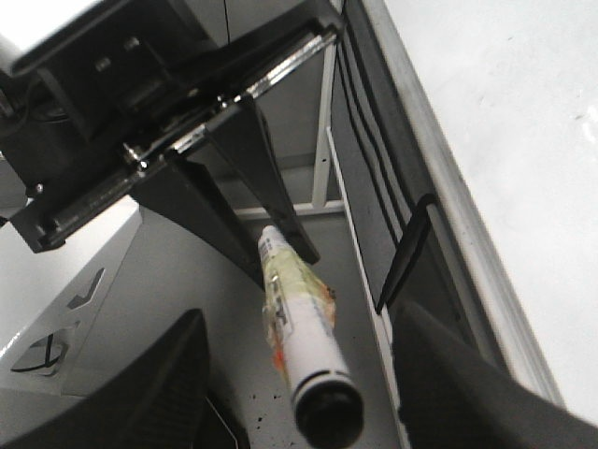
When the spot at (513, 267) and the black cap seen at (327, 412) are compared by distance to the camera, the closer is the black cap seen at (327, 412).
